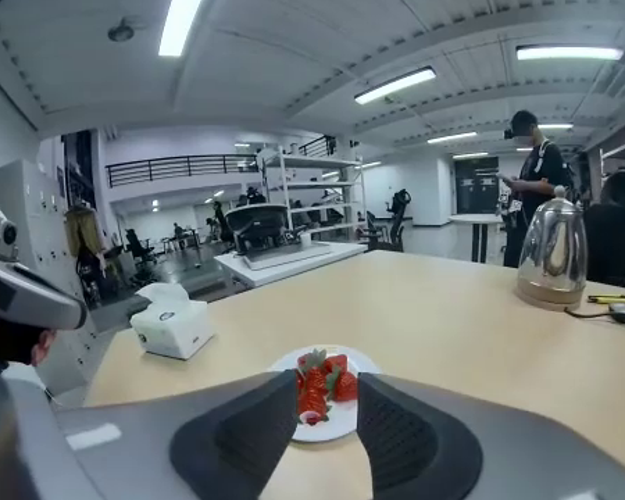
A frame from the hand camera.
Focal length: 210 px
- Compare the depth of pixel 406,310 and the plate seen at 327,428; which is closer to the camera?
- the plate seen at 327,428
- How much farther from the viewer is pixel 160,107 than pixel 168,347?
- 2.20 meters
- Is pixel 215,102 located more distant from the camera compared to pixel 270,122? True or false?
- false
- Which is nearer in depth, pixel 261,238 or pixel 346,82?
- pixel 261,238
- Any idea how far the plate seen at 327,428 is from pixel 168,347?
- 0.30 meters
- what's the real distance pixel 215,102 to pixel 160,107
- 0.85 meters
